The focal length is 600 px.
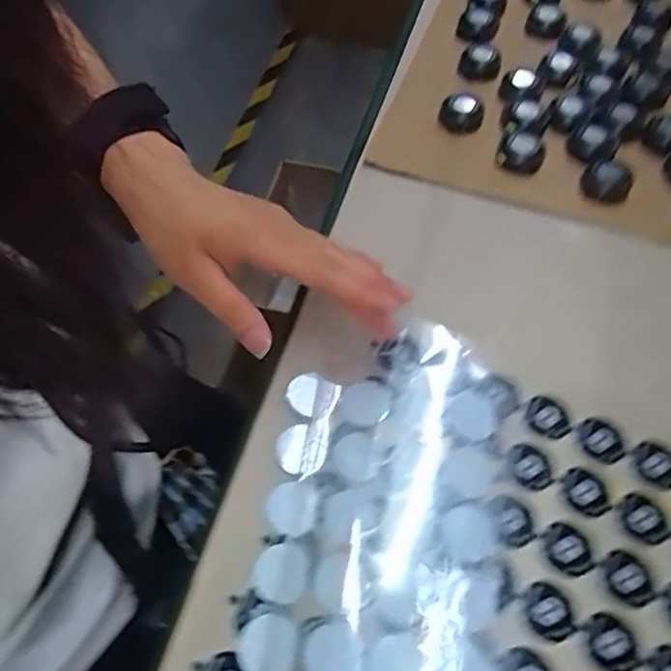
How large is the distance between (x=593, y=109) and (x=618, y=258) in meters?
0.11

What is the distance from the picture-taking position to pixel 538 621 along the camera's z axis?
25.9cm

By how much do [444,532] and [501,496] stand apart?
1.30 inches

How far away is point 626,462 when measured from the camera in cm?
29.2

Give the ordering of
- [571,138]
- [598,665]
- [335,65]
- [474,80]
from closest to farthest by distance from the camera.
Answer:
[598,665] < [571,138] < [474,80] < [335,65]

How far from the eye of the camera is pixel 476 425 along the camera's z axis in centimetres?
30.4

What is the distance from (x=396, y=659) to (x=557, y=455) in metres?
0.12

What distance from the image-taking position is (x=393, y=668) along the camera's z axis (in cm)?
25.1

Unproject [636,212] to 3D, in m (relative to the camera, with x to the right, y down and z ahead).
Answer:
(0.187, -0.077, 0.370)

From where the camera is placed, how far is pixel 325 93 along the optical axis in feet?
5.26

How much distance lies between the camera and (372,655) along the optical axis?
0.832 ft

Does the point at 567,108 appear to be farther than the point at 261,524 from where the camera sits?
Yes

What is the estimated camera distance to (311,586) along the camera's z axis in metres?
0.27

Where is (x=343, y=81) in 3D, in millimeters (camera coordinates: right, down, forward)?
(22, -682, 1603)

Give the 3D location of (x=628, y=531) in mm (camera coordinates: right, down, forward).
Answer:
(136, 91, 276)

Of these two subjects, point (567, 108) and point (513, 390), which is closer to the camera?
point (513, 390)

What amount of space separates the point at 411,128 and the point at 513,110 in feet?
0.65

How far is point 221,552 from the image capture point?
0.27m

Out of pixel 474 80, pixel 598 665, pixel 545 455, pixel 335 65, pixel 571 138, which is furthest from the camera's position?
pixel 335 65

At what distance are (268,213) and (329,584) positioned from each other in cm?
17.8

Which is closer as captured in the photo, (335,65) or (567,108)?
(567,108)

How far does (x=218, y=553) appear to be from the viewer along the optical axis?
27.2cm

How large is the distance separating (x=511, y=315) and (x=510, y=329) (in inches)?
0.63
